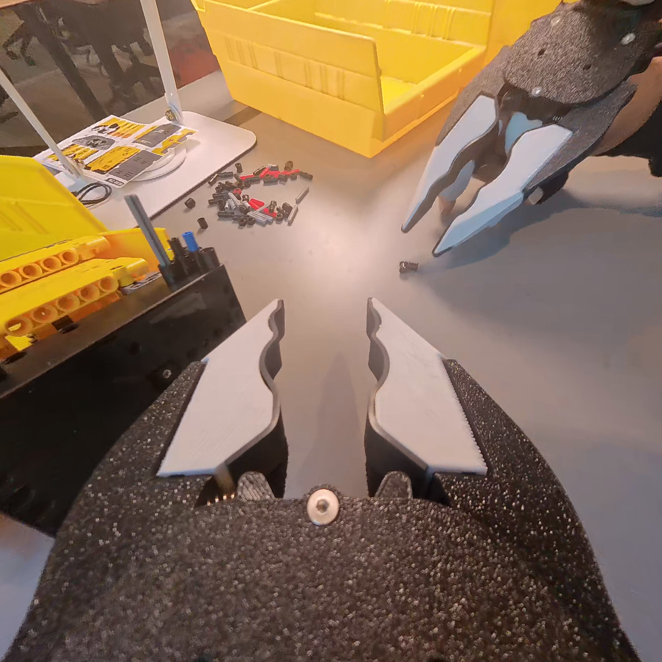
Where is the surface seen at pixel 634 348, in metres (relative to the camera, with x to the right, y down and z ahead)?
(0.207, 0.012, 0.190)

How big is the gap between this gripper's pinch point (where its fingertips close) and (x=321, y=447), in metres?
0.088

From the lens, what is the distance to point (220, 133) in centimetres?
36.2

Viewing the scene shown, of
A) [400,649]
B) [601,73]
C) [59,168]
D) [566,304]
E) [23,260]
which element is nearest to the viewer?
[400,649]

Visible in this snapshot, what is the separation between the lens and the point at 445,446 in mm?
67

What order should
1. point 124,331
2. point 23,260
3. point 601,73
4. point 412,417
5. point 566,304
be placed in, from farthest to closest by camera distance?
point 566,304, point 601,73, point 23,260, point 124,331, point 412,417

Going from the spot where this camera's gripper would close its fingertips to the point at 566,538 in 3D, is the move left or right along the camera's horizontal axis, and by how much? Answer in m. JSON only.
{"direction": "right", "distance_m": 0.044}

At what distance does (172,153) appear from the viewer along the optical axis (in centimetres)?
32.8

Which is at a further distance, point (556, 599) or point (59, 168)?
point (59, 168)

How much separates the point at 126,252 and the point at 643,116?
35.7 cm

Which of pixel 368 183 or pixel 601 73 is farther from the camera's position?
pixel 368 183

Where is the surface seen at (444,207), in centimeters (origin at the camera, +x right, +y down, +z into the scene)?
(10.9, -11.9, 26.8)

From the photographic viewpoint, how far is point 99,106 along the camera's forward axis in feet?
4.735

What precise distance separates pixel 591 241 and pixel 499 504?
28.8 cm

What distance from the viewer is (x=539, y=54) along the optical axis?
7.10 inches

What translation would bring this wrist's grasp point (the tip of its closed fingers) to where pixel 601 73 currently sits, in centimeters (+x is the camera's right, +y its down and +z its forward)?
(15.9, -13.7, 1.0)

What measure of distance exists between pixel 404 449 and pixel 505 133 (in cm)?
26.3

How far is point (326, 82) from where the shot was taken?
28.6cm

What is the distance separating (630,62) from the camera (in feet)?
0.514

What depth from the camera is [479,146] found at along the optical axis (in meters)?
0.207

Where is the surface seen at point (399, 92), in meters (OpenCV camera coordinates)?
(0.097, -0.337, 0.392)

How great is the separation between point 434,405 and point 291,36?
0.374 m

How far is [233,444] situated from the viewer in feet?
0.220

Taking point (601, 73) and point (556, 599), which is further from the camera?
point (601, 73)

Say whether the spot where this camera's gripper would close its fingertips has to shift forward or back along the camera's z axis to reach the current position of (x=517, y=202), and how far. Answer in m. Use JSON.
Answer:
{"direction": "forward", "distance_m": 0.036}

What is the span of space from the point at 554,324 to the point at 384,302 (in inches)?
4.86

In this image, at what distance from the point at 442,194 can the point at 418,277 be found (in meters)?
0.078
